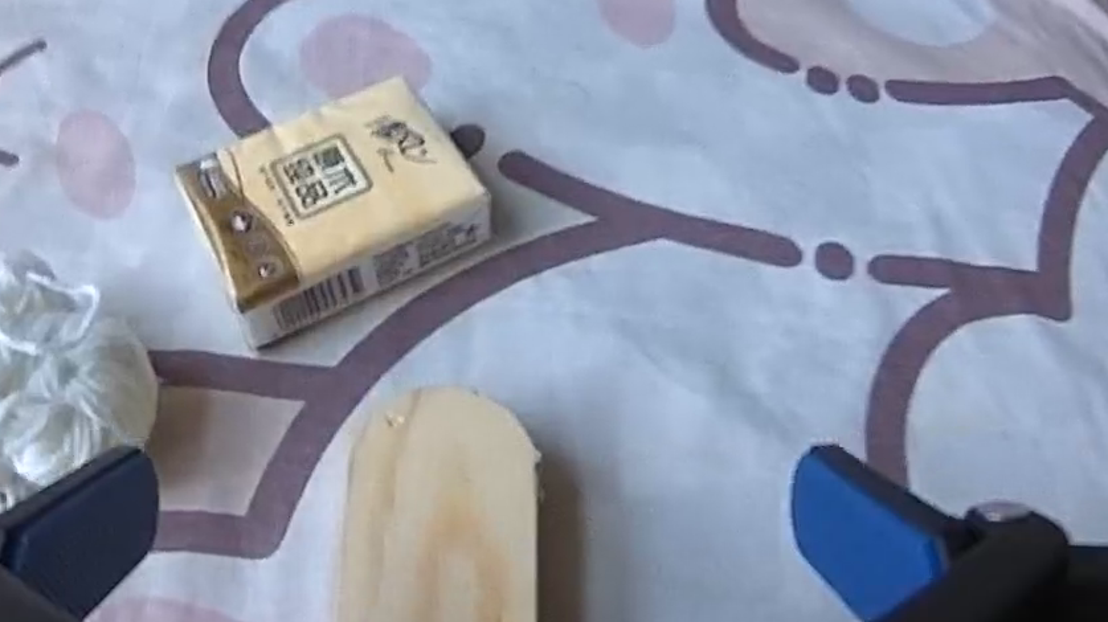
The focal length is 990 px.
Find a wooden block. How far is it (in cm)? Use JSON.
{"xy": [437, 565], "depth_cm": 20.9}
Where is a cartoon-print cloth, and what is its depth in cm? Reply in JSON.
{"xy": [728, 354], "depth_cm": 26.3}
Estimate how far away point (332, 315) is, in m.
0.272
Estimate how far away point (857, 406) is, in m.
0.251
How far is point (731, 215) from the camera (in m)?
0.292
